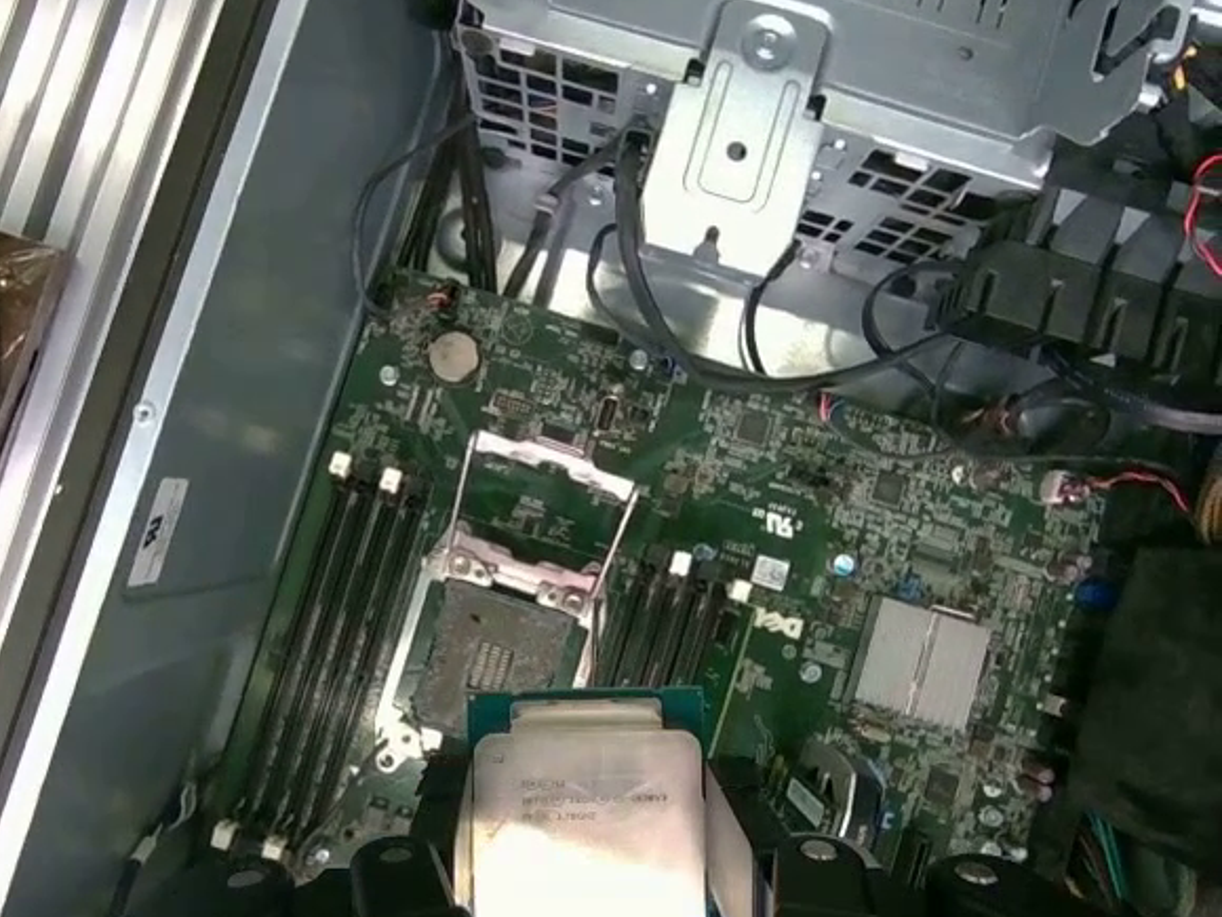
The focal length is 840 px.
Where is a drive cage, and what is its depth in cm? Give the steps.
Location: (801, 83)
Opposite edges: (477, 114), (1128, 114)
Size in the image = 1128 - 477 = 651 px
Physical size: about 21.4 cm
Depth = focal length * physical size / size in the image = 840 * 21.4 / 651 = 27.6 cm
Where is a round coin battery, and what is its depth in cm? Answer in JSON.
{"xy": [451, 348], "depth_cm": 33.2}
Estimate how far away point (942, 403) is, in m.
0.34
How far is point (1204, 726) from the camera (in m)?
0.25
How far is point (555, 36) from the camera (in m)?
0.26
